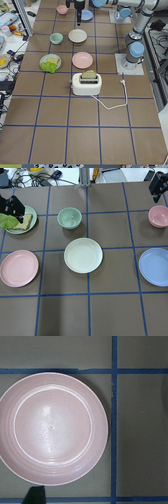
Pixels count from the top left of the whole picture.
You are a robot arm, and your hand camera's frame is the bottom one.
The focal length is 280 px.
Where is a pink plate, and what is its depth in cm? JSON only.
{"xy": [49, 428], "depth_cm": 50.9}
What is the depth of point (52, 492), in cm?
52.3
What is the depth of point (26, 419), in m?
0.505
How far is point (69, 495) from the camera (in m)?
0.524
